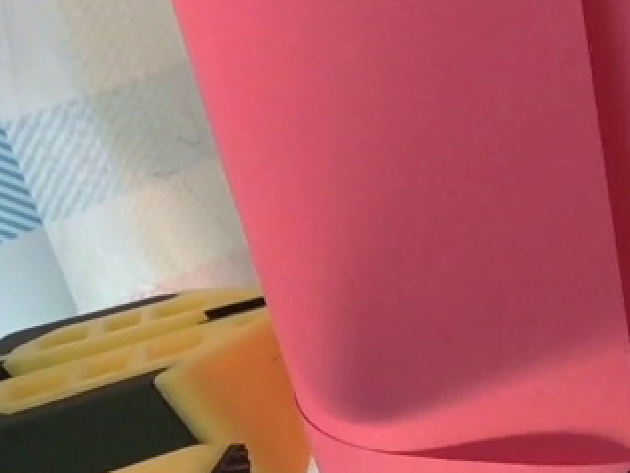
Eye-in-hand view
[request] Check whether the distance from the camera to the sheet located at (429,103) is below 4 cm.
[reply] No
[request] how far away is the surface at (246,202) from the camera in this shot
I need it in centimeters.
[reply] The surface at (246,202) appears at a camera distance of 9.5 cm.
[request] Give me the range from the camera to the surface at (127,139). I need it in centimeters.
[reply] The z-distance from the camera to the surface at (127,139) is 26.7 cm.
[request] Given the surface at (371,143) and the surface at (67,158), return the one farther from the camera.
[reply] Between the surface at (67,158) and the surface at (371,143), the one that lies farther from the camera is the surface at (67,158).
